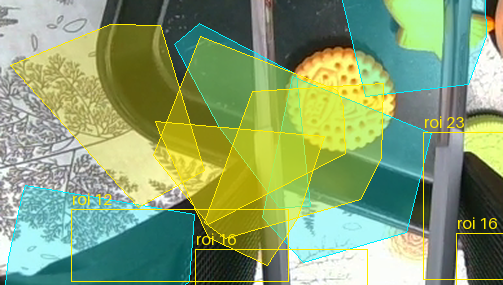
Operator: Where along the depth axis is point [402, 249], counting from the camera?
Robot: 28.4 cm from the camera.
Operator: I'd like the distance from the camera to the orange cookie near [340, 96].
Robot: About 23.8 cm from the camera.
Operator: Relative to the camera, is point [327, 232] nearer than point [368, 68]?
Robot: no
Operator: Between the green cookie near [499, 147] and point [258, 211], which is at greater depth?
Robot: The green cookie near [499, 147] is the more distant one.
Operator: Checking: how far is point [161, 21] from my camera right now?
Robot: 24.8 cm, roughly.
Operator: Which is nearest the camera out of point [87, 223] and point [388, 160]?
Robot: Point [388, 160] is nearer.
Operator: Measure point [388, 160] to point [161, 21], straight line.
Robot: It comes to 12.0 cm.
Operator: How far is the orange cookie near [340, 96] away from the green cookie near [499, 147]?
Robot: Somewhere around 7.7 cm.
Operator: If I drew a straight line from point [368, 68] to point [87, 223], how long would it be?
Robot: roughly 16.6 cm
